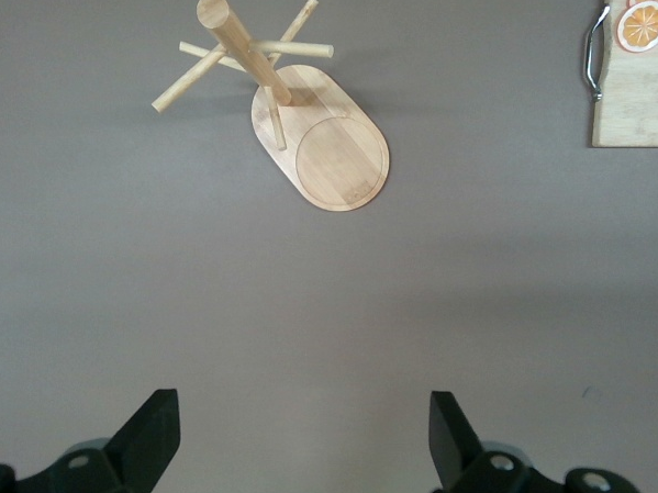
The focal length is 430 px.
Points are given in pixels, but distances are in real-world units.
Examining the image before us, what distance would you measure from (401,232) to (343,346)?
0.191 m

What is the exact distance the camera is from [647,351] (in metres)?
0.604

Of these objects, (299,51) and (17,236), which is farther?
(17,236)

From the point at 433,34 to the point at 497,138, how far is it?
0.541 feet

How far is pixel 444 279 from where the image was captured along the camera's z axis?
24.14 inches

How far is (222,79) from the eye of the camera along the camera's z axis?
60.2cm

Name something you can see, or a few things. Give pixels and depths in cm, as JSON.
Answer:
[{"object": "rack", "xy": [334, 154], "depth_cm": 59.5}]

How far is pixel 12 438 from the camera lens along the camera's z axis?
27.38 inches

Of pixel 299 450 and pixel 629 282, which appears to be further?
pixel 299 450

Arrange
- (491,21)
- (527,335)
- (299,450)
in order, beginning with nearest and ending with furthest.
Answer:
(491,21) → (527,335) → (299,450)

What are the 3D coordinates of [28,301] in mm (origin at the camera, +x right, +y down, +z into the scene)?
(-473, 86, 664)

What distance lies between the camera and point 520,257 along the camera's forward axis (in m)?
0.602

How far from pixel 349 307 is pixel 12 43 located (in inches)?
24.38

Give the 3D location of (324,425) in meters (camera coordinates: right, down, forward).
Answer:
(-0.007, 0.278, 0.653)

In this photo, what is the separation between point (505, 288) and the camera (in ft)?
1.996

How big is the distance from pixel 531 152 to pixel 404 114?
0.181 metres

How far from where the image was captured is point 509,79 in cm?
57.5

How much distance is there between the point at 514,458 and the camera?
10.6 cm
